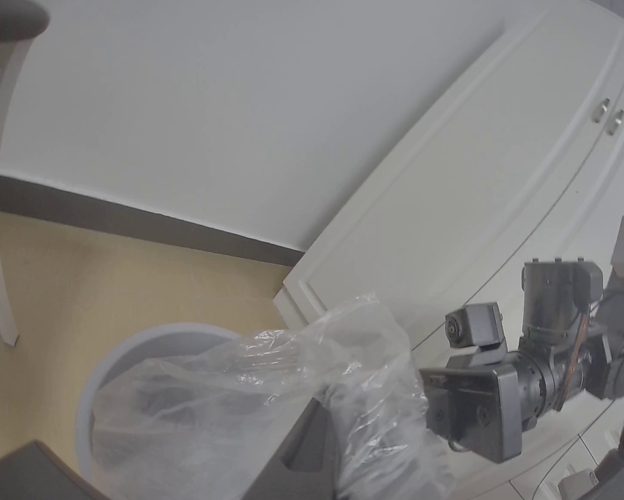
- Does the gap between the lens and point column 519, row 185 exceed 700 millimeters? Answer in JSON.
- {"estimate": false}
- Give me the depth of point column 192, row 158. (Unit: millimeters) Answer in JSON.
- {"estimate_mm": 529}
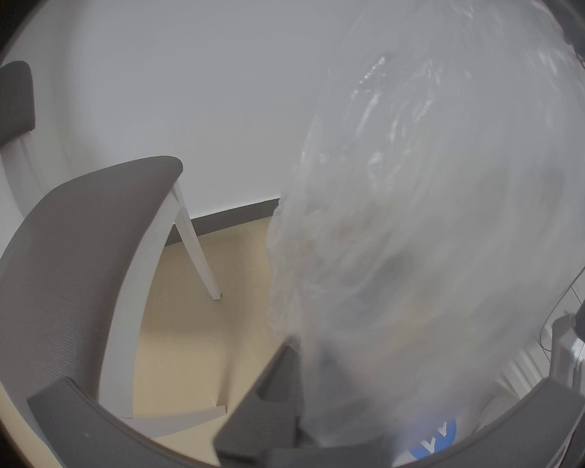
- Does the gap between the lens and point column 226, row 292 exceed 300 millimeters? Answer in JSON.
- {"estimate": true}
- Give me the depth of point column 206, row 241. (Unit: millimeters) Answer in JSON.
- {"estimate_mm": 725}
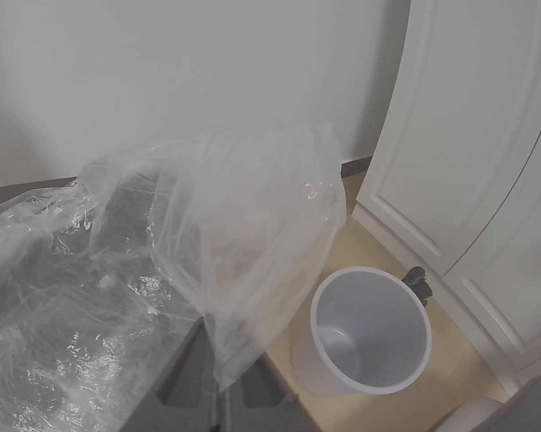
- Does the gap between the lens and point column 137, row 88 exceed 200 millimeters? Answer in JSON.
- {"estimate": true}
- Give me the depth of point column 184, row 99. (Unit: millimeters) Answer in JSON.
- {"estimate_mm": 506}
